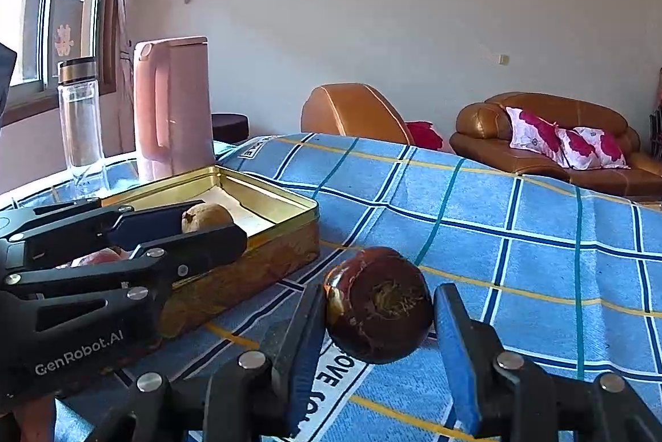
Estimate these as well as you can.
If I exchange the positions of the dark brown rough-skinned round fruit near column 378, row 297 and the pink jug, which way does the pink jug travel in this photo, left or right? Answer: right
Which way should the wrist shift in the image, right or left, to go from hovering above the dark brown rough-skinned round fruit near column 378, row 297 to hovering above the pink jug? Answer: left
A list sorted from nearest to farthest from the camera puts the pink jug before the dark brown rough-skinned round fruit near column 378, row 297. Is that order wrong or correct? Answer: wrong
